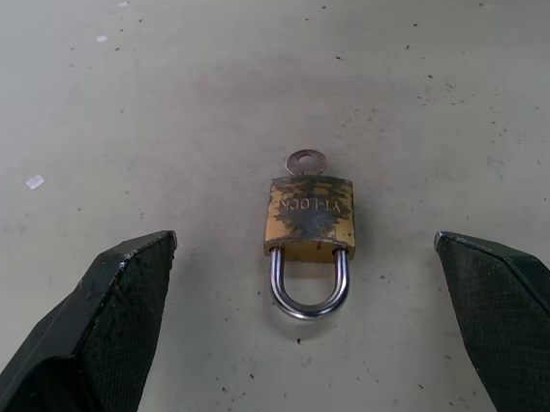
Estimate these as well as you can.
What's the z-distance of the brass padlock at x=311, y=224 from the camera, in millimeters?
About 99 mm from the camera.
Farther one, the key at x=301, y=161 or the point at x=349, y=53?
The point at x=349, y=53, I'd say.
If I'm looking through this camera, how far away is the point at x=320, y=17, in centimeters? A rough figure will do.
Somewhere near 18 cm.
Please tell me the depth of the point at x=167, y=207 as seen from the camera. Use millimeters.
The camera is 120 mm from the point at x=167, y=207.
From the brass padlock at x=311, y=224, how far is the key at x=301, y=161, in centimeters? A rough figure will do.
approx 3 cm
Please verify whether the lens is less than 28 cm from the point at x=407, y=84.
Yes.
